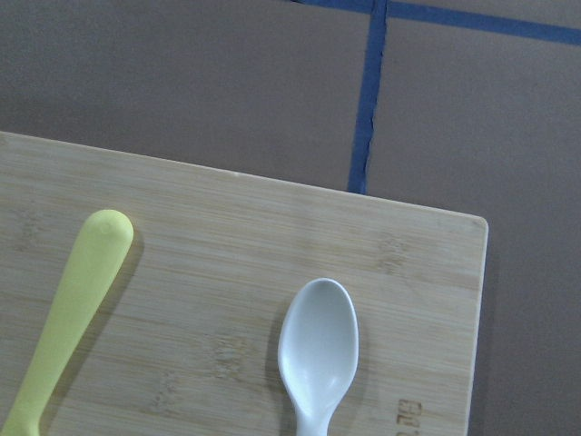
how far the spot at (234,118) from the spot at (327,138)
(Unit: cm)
Roughly 5 centimetres in a straight line.

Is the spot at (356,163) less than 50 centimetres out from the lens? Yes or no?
Yes.

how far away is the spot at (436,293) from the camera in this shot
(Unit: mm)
The depth is 188 millimetres.

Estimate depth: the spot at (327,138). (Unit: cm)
Close to 22 centimetres.

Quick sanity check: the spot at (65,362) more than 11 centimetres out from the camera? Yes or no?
Yes.

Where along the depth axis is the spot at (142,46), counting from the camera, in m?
The spot at (142,46) sits about 0.22 metres away.

